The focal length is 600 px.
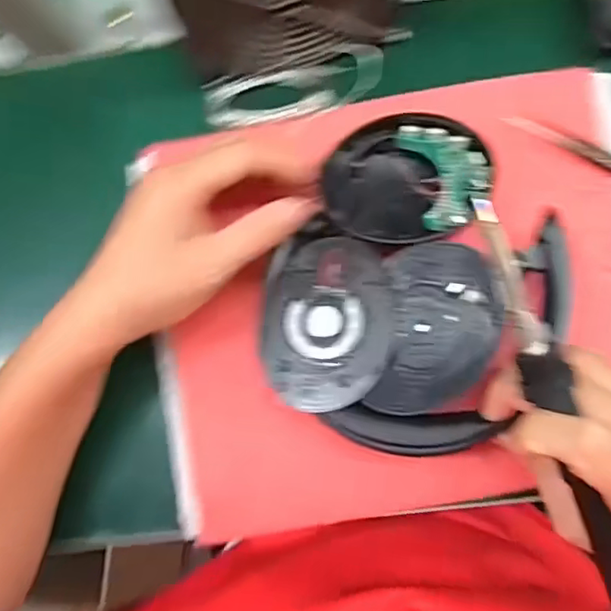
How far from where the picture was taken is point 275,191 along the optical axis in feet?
1.044

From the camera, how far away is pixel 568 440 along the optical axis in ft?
0.712

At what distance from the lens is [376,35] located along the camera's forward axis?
0.338 meters

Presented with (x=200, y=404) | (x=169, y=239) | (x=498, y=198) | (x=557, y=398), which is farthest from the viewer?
(x=200, y=404)

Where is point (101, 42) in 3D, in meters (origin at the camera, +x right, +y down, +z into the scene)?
(-0.130, -0.168, 0.392)

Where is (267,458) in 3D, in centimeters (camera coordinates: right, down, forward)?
(-2.2, 8.9, 34.5)

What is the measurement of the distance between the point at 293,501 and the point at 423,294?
14.5cm

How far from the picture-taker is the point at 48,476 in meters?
0.312

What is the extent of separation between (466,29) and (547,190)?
0.131 meters

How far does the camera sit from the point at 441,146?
32.1 centimetres

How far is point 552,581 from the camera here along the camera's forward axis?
318mm

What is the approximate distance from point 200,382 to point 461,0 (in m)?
0.278

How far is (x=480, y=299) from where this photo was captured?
283mm

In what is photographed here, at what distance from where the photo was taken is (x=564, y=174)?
0.315 metres

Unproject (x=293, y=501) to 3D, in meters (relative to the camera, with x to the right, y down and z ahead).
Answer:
(-0.007, 0.113, 0.341)

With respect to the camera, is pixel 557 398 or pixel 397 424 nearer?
pixel 557 398

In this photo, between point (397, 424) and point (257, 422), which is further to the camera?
point (257, 422)

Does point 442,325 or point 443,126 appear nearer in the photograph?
point 442,325

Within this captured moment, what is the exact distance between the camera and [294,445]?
348 millimetres

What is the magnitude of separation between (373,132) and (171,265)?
0.437 feet

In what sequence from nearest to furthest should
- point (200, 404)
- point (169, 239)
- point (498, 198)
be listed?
point (169, 239) < point (498, 198) < point (200, 404)

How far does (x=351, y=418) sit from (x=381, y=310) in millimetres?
57

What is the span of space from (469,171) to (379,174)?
5.1cm
